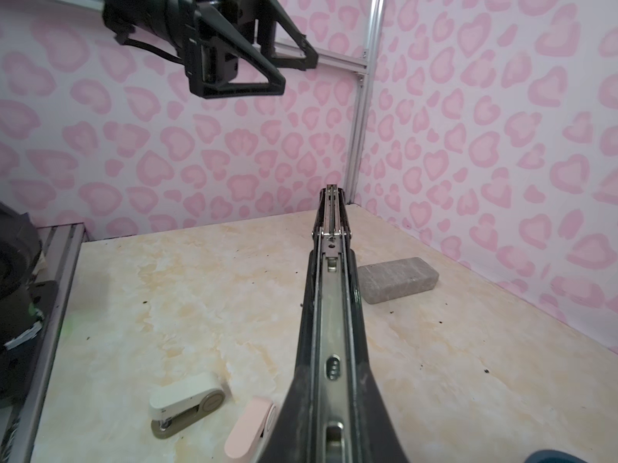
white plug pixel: no white plug in this image
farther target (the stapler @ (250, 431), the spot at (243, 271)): the spot at (243, 271)
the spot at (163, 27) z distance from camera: 0.262 m
